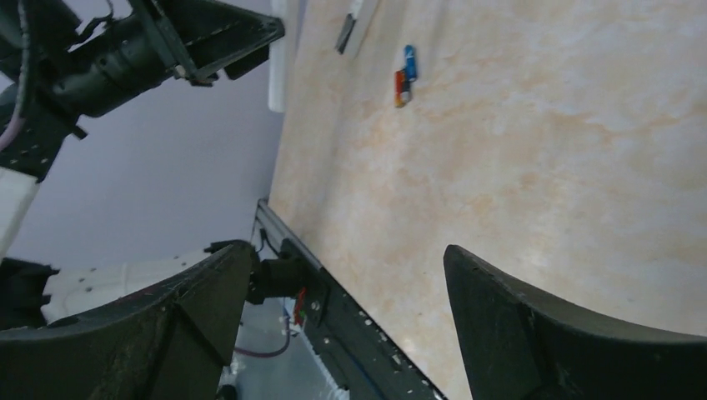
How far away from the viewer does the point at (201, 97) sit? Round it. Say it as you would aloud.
Seventy-three centimetres
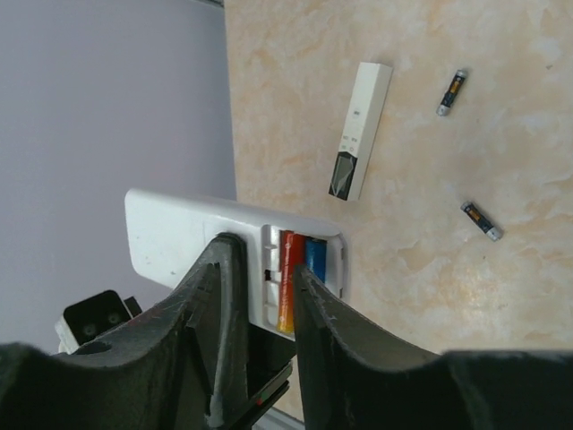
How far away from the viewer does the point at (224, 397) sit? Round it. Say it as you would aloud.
Sixteen centimetres
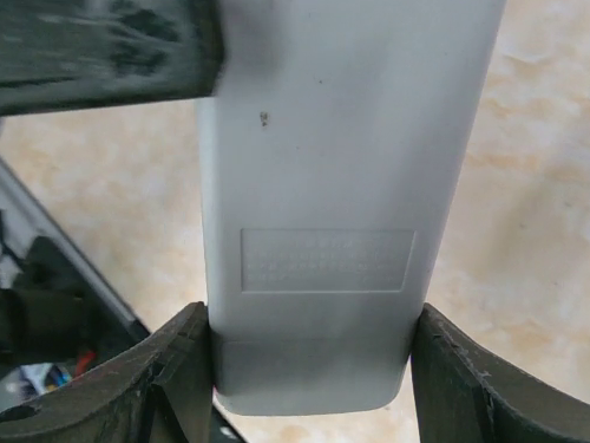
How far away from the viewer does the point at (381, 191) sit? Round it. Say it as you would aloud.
Ten centimetres
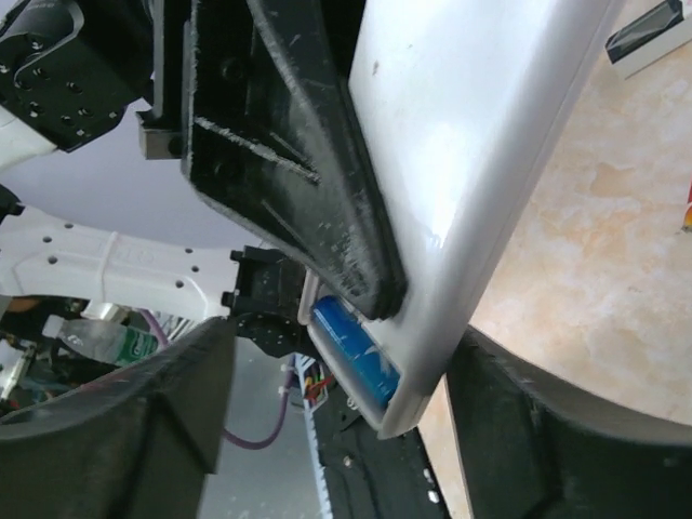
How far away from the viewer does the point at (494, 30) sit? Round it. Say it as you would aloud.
Eight centimetres
